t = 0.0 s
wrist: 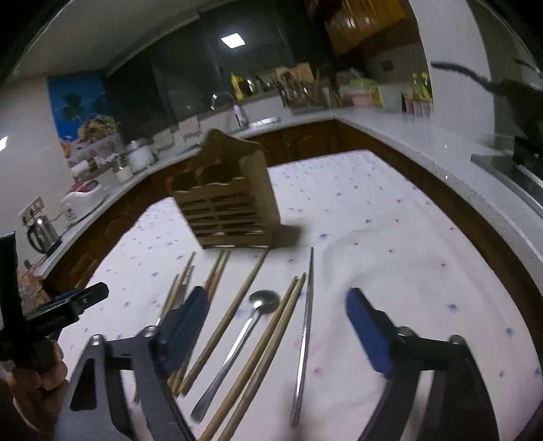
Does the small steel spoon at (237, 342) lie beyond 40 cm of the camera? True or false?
false
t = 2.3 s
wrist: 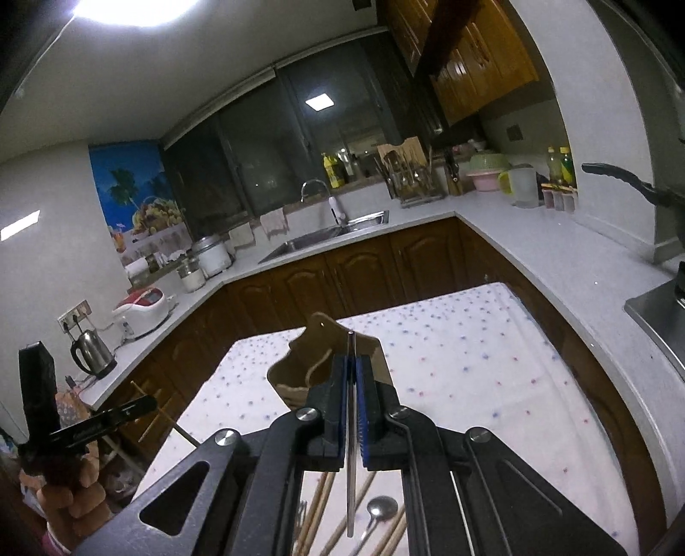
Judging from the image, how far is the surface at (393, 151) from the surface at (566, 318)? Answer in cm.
137.7
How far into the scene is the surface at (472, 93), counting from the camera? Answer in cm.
85.6
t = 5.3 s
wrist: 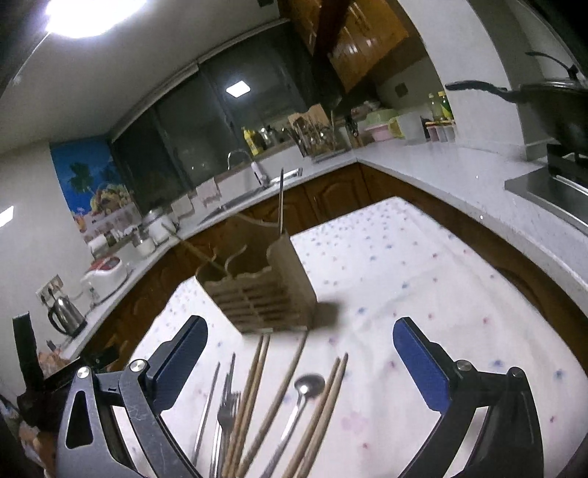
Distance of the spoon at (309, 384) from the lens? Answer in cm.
23.4
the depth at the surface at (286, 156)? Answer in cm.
167.2
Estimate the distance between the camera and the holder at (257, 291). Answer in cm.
29.9
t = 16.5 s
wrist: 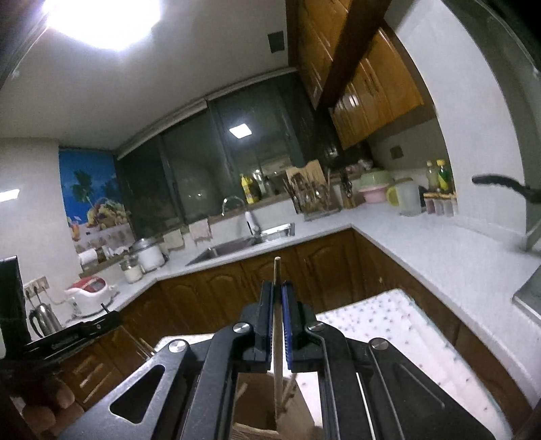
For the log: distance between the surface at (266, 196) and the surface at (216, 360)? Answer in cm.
172.7
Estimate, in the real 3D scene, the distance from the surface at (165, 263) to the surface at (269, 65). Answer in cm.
209.9
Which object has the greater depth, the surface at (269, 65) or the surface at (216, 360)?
surface at (269, 65)
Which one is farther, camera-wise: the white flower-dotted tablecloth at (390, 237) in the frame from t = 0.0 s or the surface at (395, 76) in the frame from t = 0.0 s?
surface at (395, 76) in the frame from t = 0.0 s
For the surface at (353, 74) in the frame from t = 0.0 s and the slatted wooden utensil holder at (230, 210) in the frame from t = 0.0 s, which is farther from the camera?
surface at (353, 74) in the frame from t = 0.0 s
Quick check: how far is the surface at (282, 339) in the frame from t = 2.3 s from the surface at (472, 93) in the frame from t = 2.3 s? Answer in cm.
131.4
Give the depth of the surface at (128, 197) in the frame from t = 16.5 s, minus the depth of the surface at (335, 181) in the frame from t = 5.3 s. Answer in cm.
72.5
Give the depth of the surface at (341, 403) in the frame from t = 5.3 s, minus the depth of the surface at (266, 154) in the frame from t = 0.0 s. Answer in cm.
-106.7
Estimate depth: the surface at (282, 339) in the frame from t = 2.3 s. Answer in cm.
69.0
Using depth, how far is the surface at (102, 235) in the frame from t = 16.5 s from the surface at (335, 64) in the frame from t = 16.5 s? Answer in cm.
231.8
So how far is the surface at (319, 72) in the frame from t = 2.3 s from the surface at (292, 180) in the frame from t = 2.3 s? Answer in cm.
93.4
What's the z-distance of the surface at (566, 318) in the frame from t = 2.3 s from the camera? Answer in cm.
33.1
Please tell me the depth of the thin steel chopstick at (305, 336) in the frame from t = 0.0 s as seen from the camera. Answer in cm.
18.4
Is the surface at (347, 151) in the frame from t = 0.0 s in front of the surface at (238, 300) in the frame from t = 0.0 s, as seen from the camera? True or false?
false
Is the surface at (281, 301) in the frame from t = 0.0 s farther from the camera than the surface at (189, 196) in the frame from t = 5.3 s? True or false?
false
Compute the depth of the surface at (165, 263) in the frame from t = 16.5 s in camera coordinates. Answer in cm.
174.4
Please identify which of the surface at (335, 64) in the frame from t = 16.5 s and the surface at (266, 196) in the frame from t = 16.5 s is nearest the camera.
surface at (335, 64) in the frame from t = 16.5 s
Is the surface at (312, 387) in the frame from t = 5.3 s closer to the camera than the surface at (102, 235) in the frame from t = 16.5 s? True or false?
true
